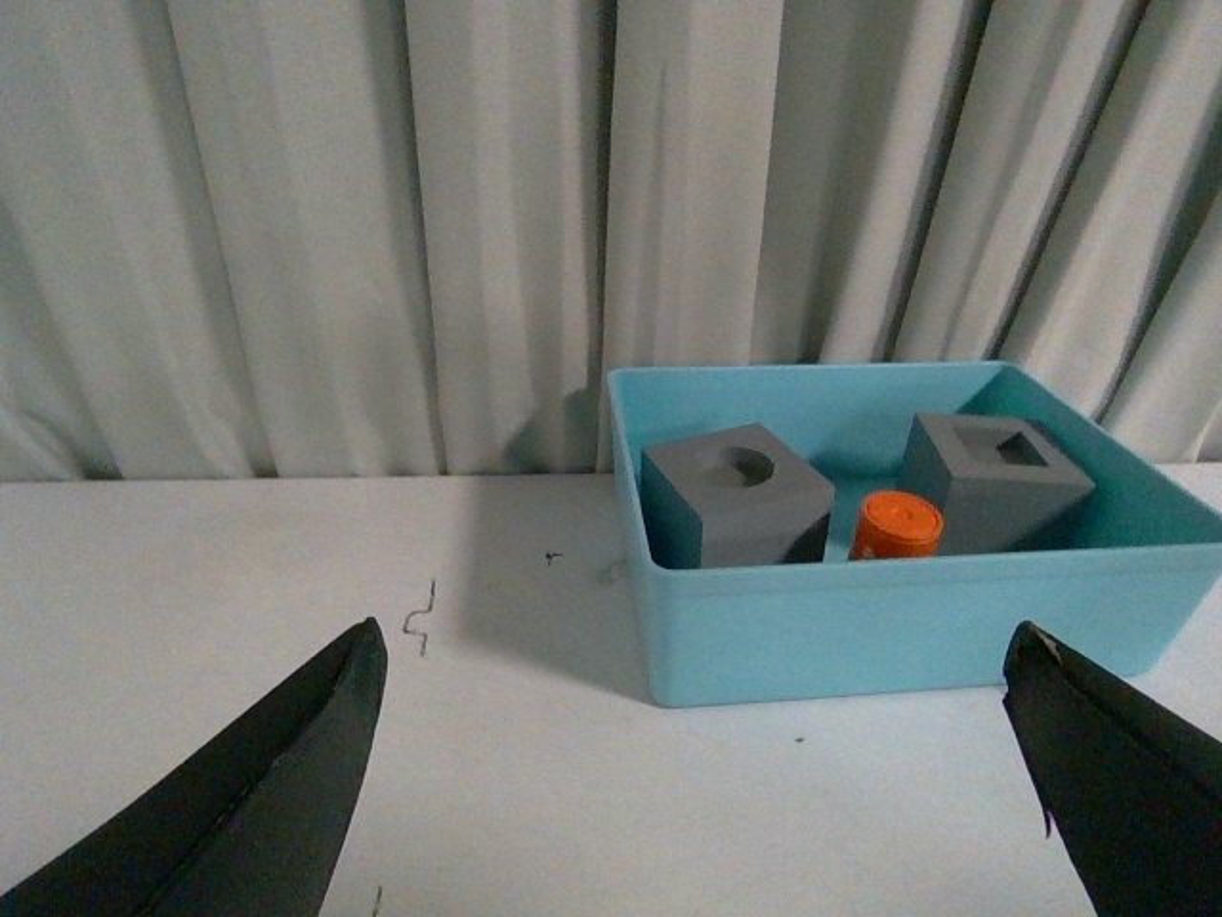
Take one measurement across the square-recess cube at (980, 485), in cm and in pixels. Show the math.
Actual size ≈ 12.0 cm
Endpoints: (900, 482), (1091, 491)
Size in pixels = √((1091 − 900)² + (491 − 482)²) = 191 px
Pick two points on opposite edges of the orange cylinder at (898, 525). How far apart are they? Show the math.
Actual size ≈ 4.6 cm
Endpoints: (858, 525), (942, 525)
Size in pixels = 942 − 858 = 84 px
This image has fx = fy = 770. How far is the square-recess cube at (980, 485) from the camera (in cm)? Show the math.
Distance = focal length × actual size ÷ size in pixels = 770 × 12.0 ÷ 191 = 48.4 cm
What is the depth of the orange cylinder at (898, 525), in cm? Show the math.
Distance = focal length × actual size ÷ size in pixels = 770 × 4.6 ÷ 84 = 42.2 cm
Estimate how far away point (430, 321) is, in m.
0.55
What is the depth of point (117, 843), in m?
0.06
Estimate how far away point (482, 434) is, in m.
0.61
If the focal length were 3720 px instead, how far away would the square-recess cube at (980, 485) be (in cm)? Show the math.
Distance = focal length × actual size ÷ size in pixels = 3720 × 12.0 ÷ 191 = 233.7 cm
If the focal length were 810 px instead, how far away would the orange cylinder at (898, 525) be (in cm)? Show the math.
Distance = focal length × actual size ÷ size in pixels = 810 × 4.6 ÷ 84 = 44.4 cm
